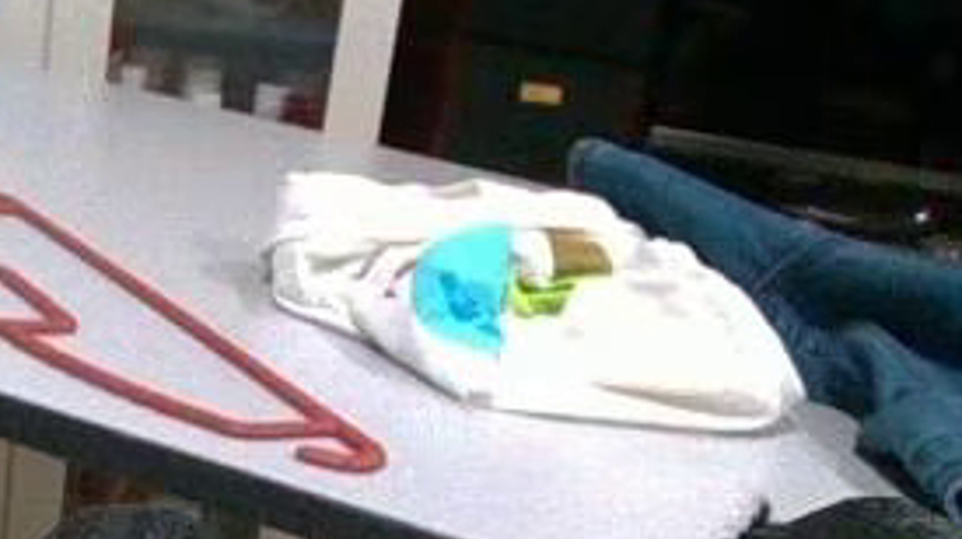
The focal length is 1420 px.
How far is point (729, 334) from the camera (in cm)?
58.3
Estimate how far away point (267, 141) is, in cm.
111.0
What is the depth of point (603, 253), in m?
0.652
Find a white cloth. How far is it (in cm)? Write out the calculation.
Pixel: (659, 341)
Edges: (268, 263), (774, 333)
Size in pixels = √((774 − 268)² + (333 − 263)²) = 511 px
True size ≈ 22.6 cm
Depth = focal length × true size / size in pixels = 1420 × 22.6 / 511 = 62.8 cm
